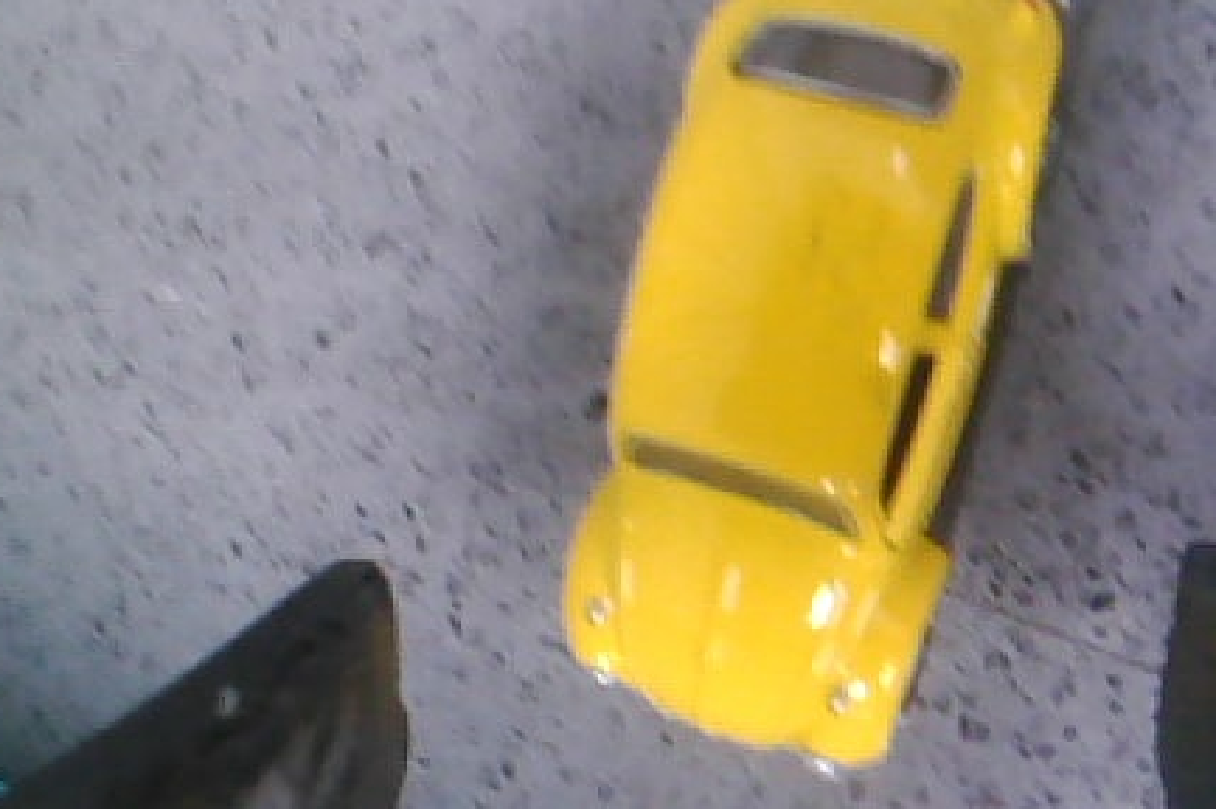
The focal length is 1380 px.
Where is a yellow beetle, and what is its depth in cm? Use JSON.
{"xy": [843, 198], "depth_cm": 15.3}
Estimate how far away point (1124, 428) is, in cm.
18.1
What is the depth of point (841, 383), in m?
0.152
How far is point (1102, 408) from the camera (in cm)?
18.2
